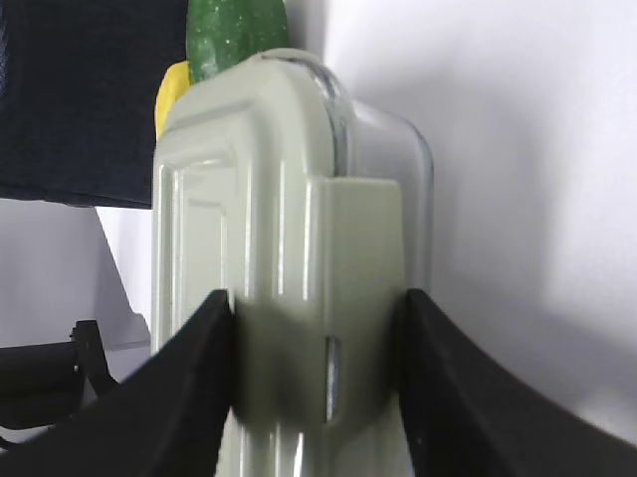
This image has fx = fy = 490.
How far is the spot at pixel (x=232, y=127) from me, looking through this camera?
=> About 10.9 cm.
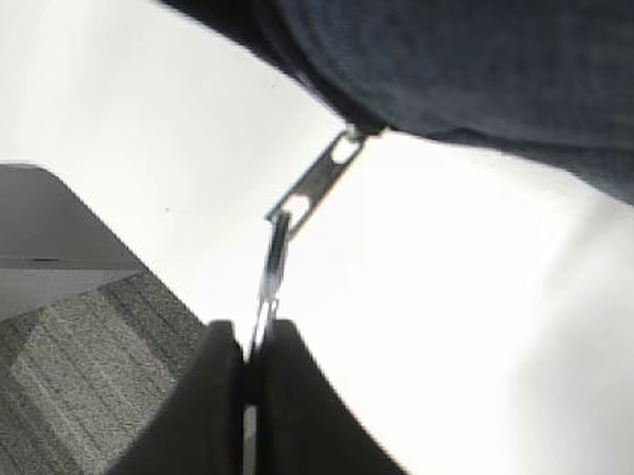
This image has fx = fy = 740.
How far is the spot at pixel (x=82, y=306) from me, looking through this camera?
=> About 123.6 cm.
